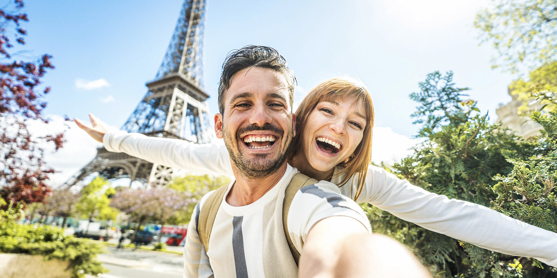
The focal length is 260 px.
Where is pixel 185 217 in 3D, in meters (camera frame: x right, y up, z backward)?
(-6.77, -5.69, -19.09)

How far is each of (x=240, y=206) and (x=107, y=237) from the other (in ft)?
95.5

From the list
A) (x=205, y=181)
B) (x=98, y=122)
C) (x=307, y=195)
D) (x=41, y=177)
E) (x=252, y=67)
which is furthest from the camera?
(x=205, y=181)

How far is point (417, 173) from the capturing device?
2023 millimetres

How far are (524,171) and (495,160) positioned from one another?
0.47 metres

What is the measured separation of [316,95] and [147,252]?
19.4 meters

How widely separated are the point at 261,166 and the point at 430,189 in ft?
4.53

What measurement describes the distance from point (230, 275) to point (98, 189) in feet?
101

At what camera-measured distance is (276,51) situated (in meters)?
1.75

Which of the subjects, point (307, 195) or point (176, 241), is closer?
point (307, 195)

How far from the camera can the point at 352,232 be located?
0.79 m

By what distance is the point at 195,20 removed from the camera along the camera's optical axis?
34.9m

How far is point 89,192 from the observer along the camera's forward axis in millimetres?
26125

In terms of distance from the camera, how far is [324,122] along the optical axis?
65.3 inches

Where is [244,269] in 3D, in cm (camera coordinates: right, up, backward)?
(-16, -62, -125)

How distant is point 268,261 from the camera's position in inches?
45.1

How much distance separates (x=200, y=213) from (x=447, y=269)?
174 cm

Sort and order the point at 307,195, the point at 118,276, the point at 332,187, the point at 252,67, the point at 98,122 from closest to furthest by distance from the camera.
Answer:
the point at 307,195
the point at 332,187
the point at 252,67
the point at 98,122
the point at 118,276

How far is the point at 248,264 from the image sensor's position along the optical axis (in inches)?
48.6

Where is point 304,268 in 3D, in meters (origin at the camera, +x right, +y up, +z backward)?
(0.07, -0.36, -0.73)

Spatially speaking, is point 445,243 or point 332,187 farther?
point 445,243

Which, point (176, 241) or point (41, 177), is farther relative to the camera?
point (176, 241)

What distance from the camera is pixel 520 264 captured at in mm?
1531
